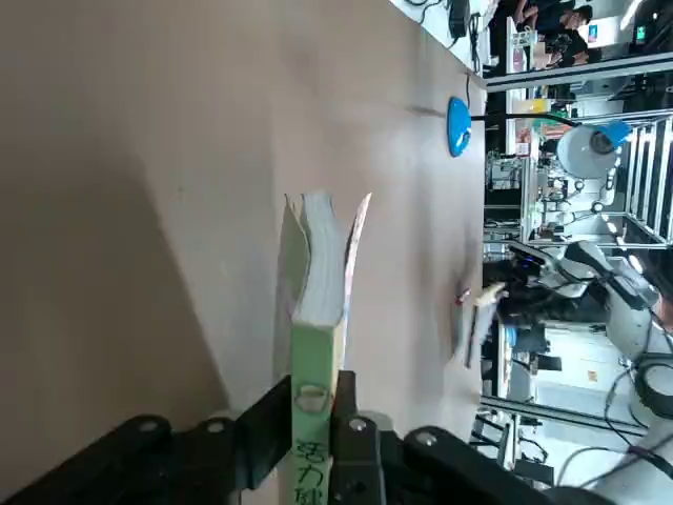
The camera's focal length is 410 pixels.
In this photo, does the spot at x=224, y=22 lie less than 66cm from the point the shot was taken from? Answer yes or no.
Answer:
Yes.
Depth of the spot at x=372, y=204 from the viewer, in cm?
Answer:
56.3cm.
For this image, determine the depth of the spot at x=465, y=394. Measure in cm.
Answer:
127.9cm.
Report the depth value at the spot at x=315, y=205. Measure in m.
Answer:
0.173m.
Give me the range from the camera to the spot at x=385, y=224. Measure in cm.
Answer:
60.6cm.
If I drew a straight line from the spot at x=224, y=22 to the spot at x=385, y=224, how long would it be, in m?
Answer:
0.366m.
